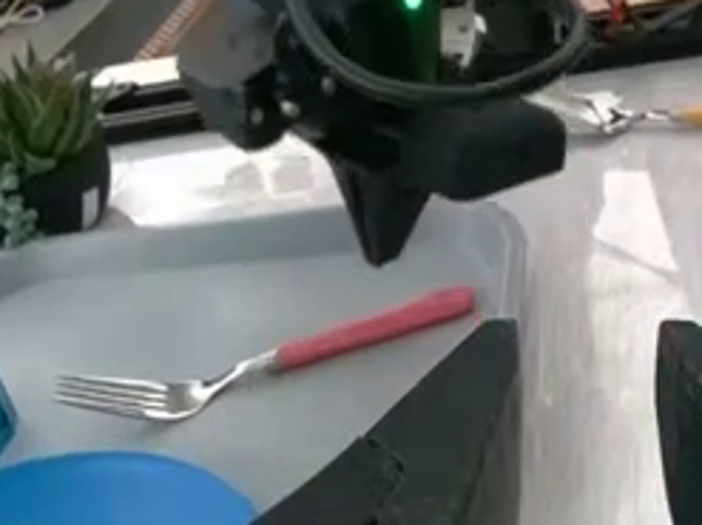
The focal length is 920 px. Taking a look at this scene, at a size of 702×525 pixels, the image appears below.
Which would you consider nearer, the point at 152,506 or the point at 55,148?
the point at 152,506

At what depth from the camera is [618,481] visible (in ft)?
1.18

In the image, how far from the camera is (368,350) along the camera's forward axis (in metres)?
0.45

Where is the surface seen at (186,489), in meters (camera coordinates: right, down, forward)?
(-0.065, 0.092, 0.399)

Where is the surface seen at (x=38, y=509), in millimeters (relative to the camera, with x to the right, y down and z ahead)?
(-128, 102, 419)

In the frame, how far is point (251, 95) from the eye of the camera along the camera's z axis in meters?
0.37

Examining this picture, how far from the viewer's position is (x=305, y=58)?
14.17 inches

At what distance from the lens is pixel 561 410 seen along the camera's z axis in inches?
15.46

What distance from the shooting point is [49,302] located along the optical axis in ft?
1.79

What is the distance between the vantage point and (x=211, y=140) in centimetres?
67.5

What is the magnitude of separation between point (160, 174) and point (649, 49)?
35.1 centimetres

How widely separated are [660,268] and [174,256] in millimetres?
266

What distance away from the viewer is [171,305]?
515mm

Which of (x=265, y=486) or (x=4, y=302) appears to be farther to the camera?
(x=4, y=302)

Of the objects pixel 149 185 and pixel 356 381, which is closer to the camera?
pixel 356 381

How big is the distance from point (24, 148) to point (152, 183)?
105mm

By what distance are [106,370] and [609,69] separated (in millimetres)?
387

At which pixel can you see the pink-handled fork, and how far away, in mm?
(274, 356), 458 mm
